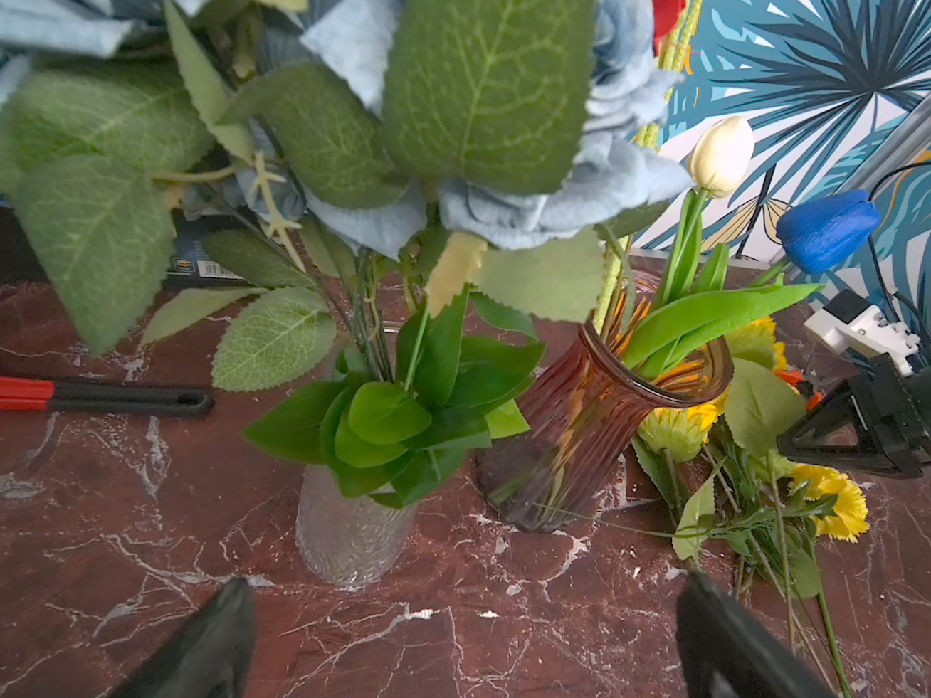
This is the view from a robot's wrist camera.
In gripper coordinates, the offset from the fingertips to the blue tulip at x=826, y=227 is 7.2 inches to the right, 0.7 inches up and 6.8 inches forward.
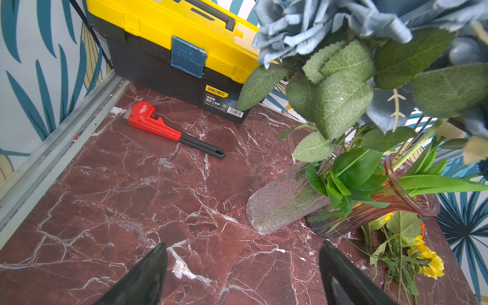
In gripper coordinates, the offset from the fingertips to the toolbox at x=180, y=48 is 4.7 inches to the left, 4.2 inches up and 12.2 inches forward.
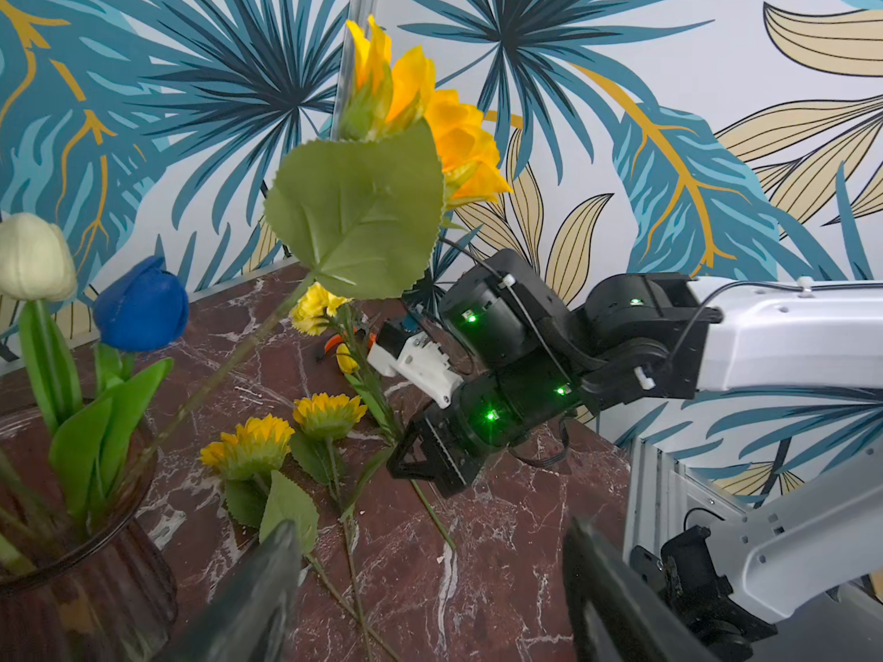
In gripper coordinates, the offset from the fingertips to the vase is 7.9 inches to the left, 6.4 inches down and 2.7 inches forward.
